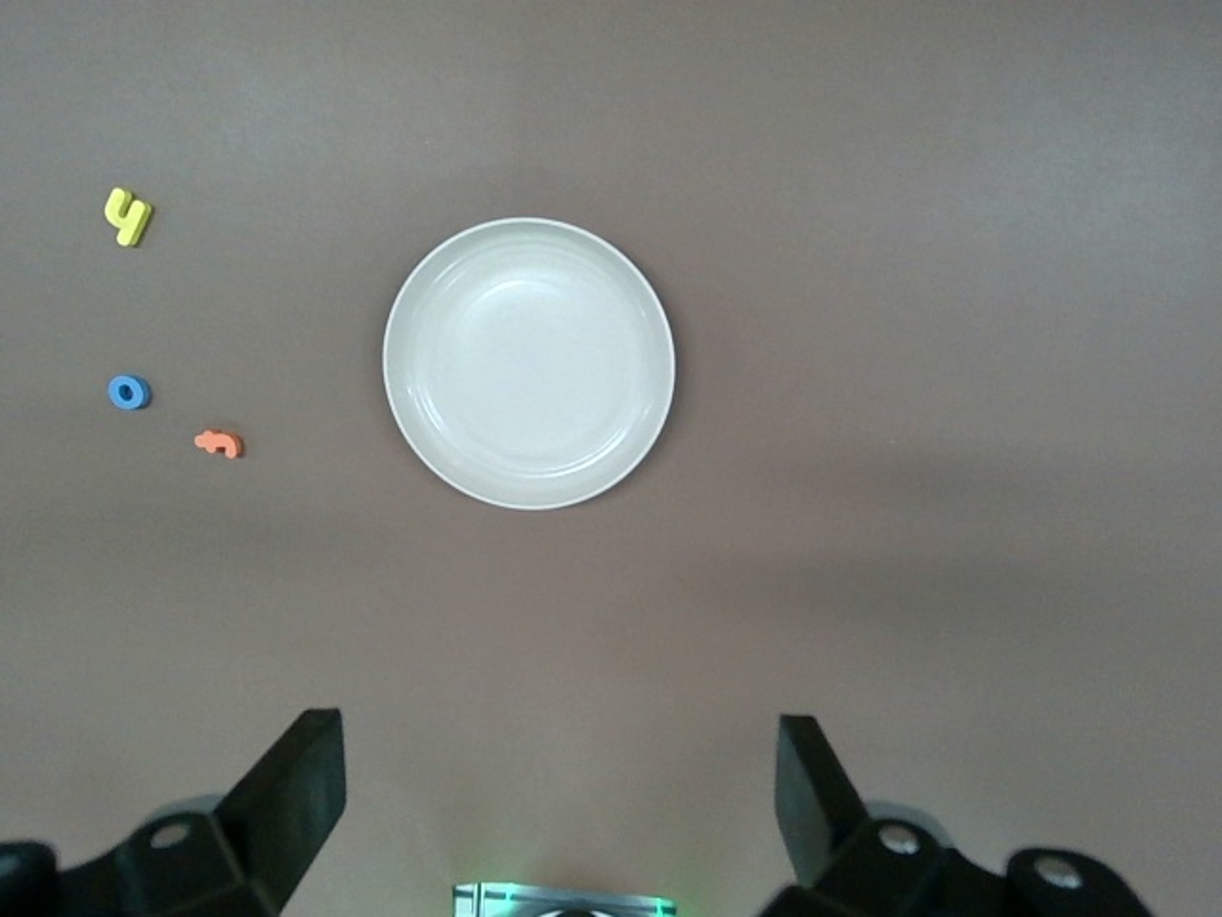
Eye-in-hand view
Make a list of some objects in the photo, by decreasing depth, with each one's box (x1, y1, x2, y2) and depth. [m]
- orange toy number: [195, 430, 242, 458], 0.539 m
- white plate: [384, 218, 674, 510], 0.520 m
- yellow number four: [105, 187, 153, 246], 0.501 m

